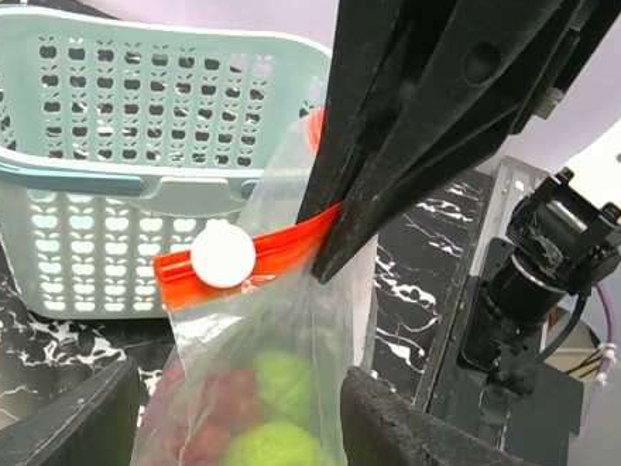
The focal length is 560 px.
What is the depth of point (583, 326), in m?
0.555
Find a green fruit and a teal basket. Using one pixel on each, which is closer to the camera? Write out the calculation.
Green fruit: at (285, 394), depth ≈ 18.8 cm
Teal basket: at (113, 136), depth ≈ 49.6 cm
Comparison: 18.8 < 49.6
Closer to the camera: green fruit
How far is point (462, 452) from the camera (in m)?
0.086
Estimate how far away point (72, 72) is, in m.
0.445
